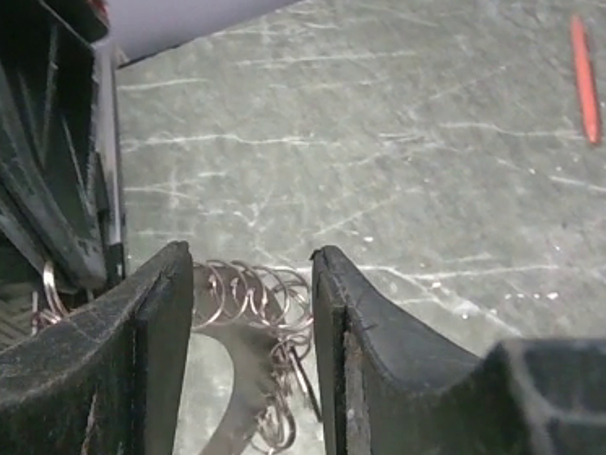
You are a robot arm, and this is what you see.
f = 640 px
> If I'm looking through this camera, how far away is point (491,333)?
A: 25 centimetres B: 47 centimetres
B
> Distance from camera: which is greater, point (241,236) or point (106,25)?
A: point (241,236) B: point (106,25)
A
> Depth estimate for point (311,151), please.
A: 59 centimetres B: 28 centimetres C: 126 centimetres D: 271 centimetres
A
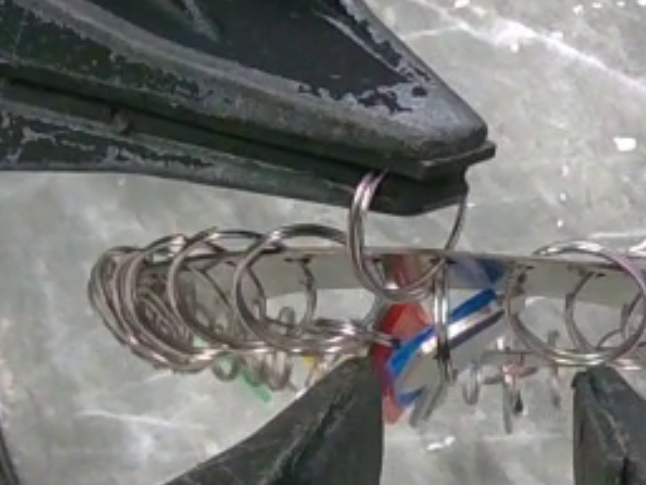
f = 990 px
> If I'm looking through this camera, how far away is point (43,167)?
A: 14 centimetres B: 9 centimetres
A
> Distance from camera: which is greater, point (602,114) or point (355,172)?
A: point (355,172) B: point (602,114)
B
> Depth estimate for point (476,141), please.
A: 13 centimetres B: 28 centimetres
A
